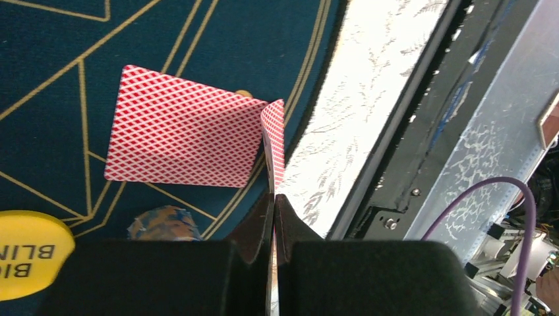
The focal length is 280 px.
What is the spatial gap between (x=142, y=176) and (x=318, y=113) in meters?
0.132

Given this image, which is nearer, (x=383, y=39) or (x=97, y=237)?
(x=97, y=237)

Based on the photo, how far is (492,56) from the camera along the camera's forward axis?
32.6 centimetres

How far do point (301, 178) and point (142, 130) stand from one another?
132mm

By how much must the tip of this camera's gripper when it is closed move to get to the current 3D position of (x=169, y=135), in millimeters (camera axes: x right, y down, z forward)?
(-61, -33, 11)

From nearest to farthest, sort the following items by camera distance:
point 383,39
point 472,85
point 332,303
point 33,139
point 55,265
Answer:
point 332,303, point 33,139, point 55,265, point 383,39, point 472,85

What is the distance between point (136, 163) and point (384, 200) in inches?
10.64

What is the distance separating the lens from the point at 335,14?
18.9 cm

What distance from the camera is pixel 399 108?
277 mm

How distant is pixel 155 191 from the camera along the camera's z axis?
17.0cm

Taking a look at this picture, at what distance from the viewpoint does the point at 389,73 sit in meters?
0.247

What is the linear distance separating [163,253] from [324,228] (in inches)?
10.62

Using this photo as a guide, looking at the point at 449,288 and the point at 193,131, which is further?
the point at 193,131

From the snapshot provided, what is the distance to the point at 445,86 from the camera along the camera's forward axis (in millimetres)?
305

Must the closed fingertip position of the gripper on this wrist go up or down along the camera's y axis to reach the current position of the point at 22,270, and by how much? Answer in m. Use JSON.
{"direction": "down", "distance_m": 0.037}

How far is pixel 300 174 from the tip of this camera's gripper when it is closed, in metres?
0.091

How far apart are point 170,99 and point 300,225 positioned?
10.3 cm

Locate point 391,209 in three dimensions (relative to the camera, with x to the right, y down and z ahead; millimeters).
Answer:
(135, 60, 347)

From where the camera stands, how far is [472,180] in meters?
0.456

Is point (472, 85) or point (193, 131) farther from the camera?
point (472, 85)

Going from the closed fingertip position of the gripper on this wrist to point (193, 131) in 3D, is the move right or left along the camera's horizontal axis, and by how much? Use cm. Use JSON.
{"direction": "left", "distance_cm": 5.0}

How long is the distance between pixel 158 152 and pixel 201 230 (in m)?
0.068

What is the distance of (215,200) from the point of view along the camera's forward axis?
0.644 feet

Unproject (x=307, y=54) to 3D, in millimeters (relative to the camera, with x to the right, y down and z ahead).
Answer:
(18, -71, 188)

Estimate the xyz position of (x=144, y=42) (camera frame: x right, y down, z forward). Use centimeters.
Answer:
(-6.6, -5.8, 13.6)

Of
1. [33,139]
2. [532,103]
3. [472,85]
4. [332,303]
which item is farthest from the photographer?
[532,103]

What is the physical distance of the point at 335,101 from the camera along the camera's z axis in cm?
22.7
